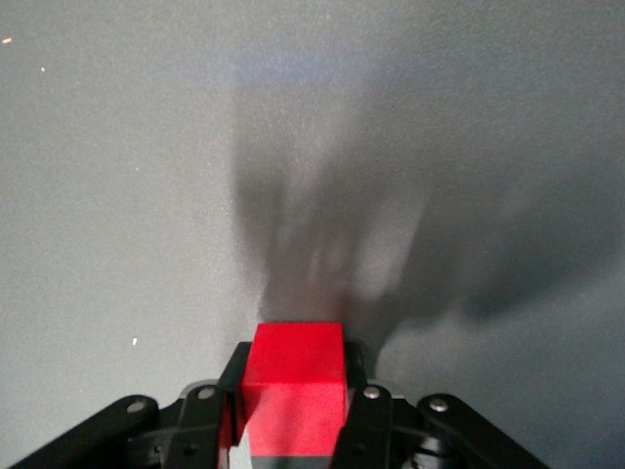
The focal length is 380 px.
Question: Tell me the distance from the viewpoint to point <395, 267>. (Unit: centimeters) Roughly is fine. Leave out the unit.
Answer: 14

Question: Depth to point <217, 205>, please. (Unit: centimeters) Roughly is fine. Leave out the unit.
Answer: 14

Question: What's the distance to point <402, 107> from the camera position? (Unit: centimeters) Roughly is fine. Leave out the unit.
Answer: 11

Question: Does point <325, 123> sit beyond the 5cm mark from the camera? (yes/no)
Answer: yes

